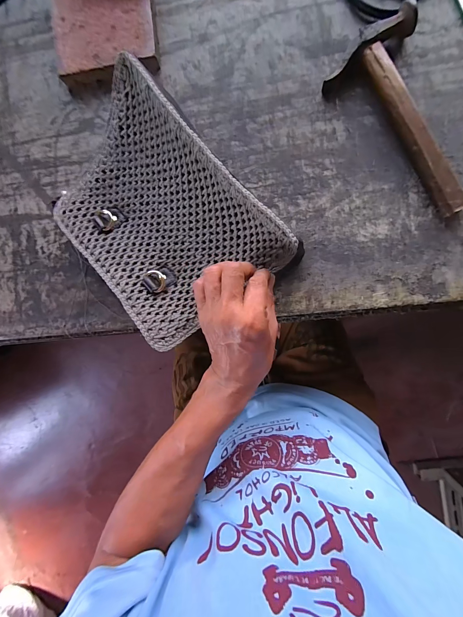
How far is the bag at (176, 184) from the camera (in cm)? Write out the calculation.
Edge pixels: (119, 56), (300, 259)
Actual size ≈ 30.0 cm
Apparent size = √((300 − 119)² + (259 − 56)²) = 272 px
Focal length ≈ 270 px
Distance from the camera = focal length × actual size / apparent size = 270 × 30.0 / 272 = 29.8 cm
